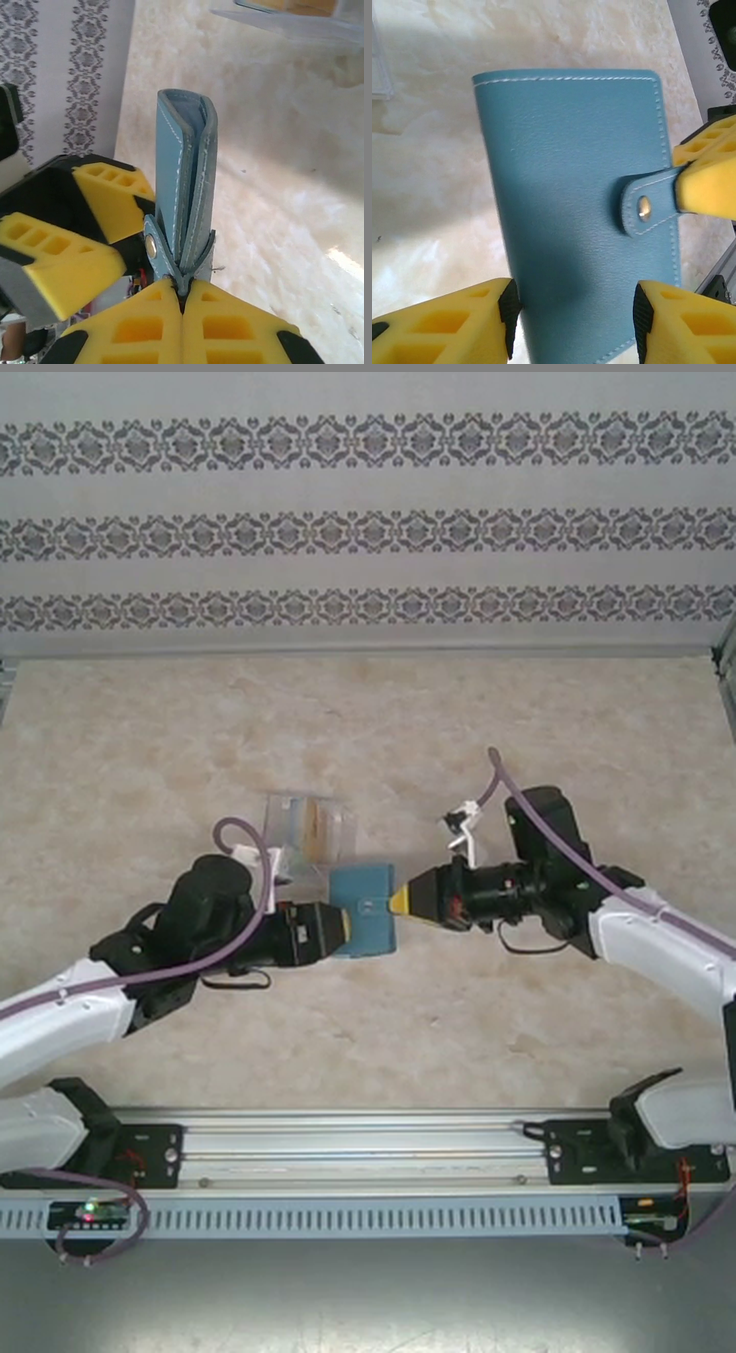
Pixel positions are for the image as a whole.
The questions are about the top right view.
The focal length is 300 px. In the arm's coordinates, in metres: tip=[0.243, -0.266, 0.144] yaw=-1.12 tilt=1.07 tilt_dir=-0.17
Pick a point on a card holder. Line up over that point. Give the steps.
Card holder: pixel (571, 174)
Where the gripper would land: (560, 293)
Gap right in the picture ≈ -0.006 m (as if seen from straight overhead; perspective puts the point's pixel right of the landing spot)
Gap up in the picture ≈ 0.037 m
Picture right, in the arm's axes = (cos(yaw), sin(yaw)) = (cos(-1.12), sin(-1.12)) = (0.436, -0.900)
Picture up, in the arm's axes = (-sin(yaw), cos(yaw)) = (0.900, 0.436)
Move = gap right × picture right + gap up × picture up = -0.006 × (0.436, -0.900) + 0.037 × (0.900, 0.436) = (0.031, 0.022) m
New position = tip + move = (0.243, -0.266) + (0.031, 0.022) = (0.274, -0.244) m
Distance to move = √(0.031² + 0.022²) = 0.038 m
Lined up before the move (within 0.02 m)? 0.038 ≥ 0.02, so no
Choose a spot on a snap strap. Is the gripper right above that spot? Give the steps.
Snap strap: pixel (647, 203)
Where the gripper would land: (560, 293)
Gap right in the picture ≈ 0.027 m
Gap up in the picture ≈ 0.033 m
Picture right, in the arm's axes = (cos(yaw), sin(yaw)) = (cos(-1.12), sin(-1.12)) = (0.436, -0.900)
Picture up, in the arm's axes = (-sin(yaw), cos(yaw)) = (0.900, 0.436)
Move = gap right × picture right + gap up × picture up = 0.027 × (0.436, -0.900) + 0.033 × (0.900, 0.436) = (0.041, -0.010) m
New position = tip + move = (0.243, -0.266) + (0.041, -0.010) = (0.284, -0.276) m
Distance to move = √(0.041² + (-0.010)²) = 0.042 m
Lined up (within 0.02 m)? 0.042 ≥ 0.02, so no
